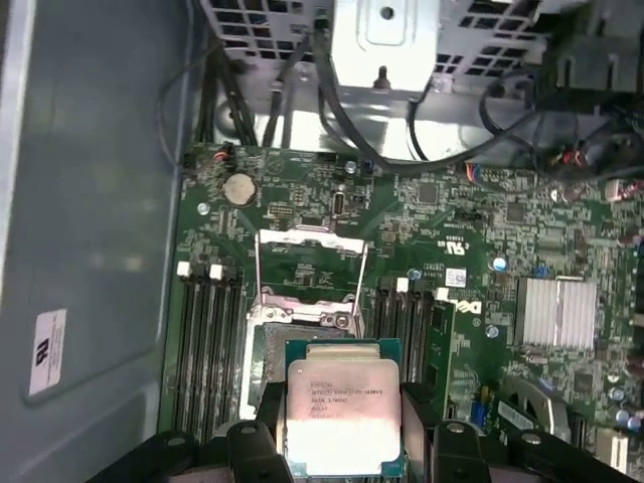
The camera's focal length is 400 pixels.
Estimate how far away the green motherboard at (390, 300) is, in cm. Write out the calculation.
Physical size ≈ 30.0 cm
Edge pixels: (171, 290), (632, 313)
Apparent size = √((632 − 171)² + (313 − 290)²) = 462 px
Depth = focal length × physical size ÷ apparent size = 400 × 30.0 ÷ 462 = 26.0 cm
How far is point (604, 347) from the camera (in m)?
0.256
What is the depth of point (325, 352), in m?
0.162
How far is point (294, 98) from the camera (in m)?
0.280
